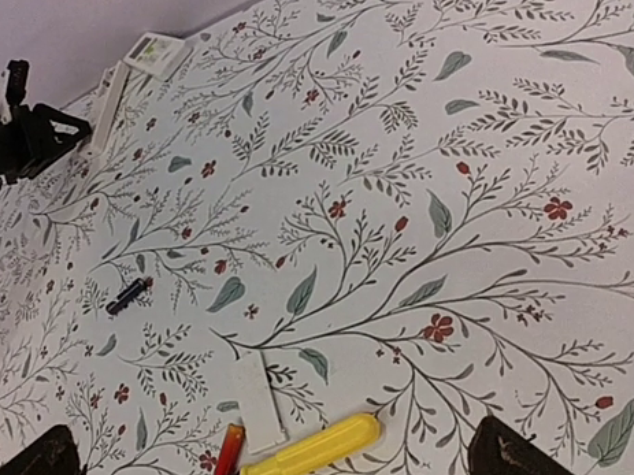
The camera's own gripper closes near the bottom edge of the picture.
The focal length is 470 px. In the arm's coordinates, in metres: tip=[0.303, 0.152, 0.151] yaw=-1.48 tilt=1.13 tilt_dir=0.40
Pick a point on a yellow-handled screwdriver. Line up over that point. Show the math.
Yellow-handled screwdriver: at (340, 441)
Going straight down, the gripper lands at: (440, 461)
Error right in the image ≈ -0.046 m
Error up in the image ≈ 0.016 m
Image right, in the arm's axes = (cos(yaw), sin(yaw)) = (cos(-1.48), sin(-1.48)) = (0.091, -0.996)
Image up, in the arm's axes = (-sin(yaw), cos(yaw)) = (0.996, 0.091)
Move = error right · image right + error up · image up = -0.046 · (0.091, -0.996) + 0.016 · (0.996, 0.091) = (0.012, 0.047) m
Target = tip + move = (0.303, 0.152) + (0.012, 0.047) = (0.315, 0.199) m
Distance to move = √(0.012² + 0.047²) = 0.049 m
Lined up to begin with (within 0.02 m)? 0.049 ≥ 0.02, so no
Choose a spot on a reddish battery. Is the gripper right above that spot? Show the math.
Reddish battery: at (230, 449)
Going straight down, the gripper lands at: (440, 461)
Error right in the image ≈ -0.120 m
Error up in the image ≈ 0.018 m
Image right, in the arm's axes = (cos(yaw), sin(yaw)) = (cos(-1.48), sin(-1.48)) = (0.091, -0.996)
Image up, in the arm's axes = (-sin(yaw), cos(yaw)) = (0.996, 0.091)
Move = error right · image right + error up · image up = -0.120 · (0.091, -0.996) + 0.018 · (0.996, 0.091) = (0.007, 0.121) m
Target = tip + move = (0.303, 0.152) + (0.007, 0.121) = (0.310, 0.273) m
Distance to move = √(0.007² + 0.121²) = 0.121 m
Lined up (within 0.02 m)? 0.121 ≥ 0.02, so no
